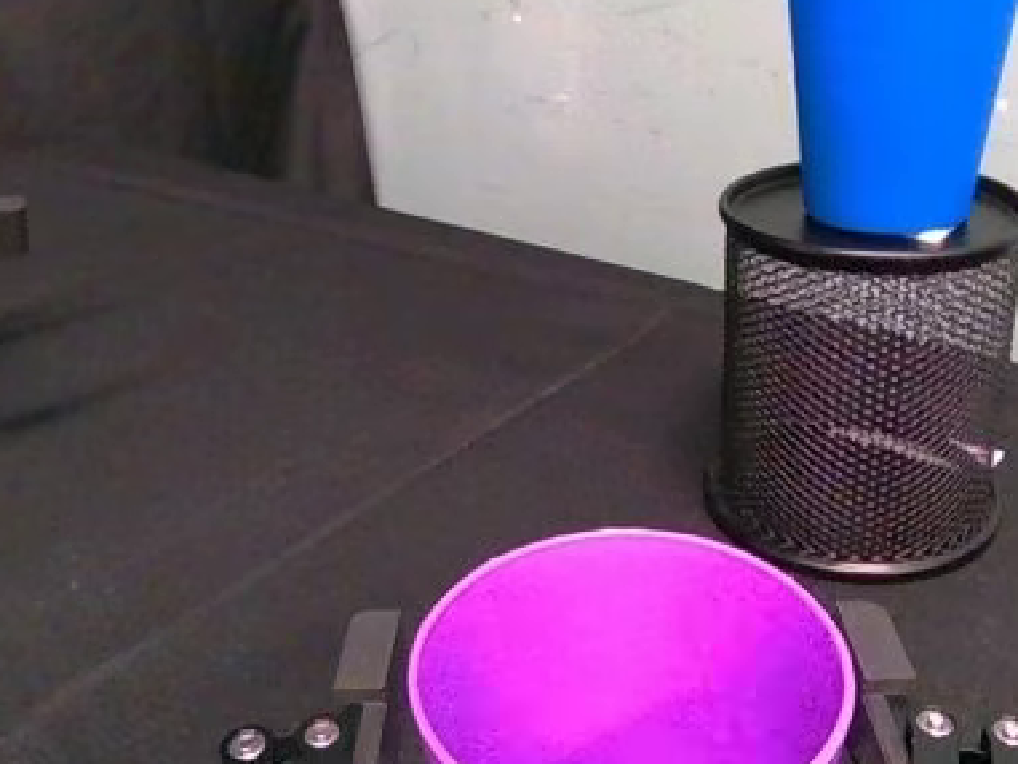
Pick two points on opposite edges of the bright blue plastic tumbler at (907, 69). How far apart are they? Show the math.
True size ≈ 5.0 cm
Edges: (794, 69), (1003, 69)
Size in pixels = 1003 − 794 = 209 px
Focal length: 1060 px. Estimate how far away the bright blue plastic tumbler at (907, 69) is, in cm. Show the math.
Distance from the camera = focal length × true size ÷ size in pixels = 1060 × 5.0 ÷ 209 = 25.4 cm
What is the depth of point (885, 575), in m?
0.29
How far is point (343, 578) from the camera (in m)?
0.30
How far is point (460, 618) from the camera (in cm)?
15.5
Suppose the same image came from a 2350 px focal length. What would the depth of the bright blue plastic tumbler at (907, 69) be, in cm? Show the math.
Distance from the camera = focal length × true size ÷ size in pixels = 2350 × 5.0 ÷ 209 = 56.2 cm
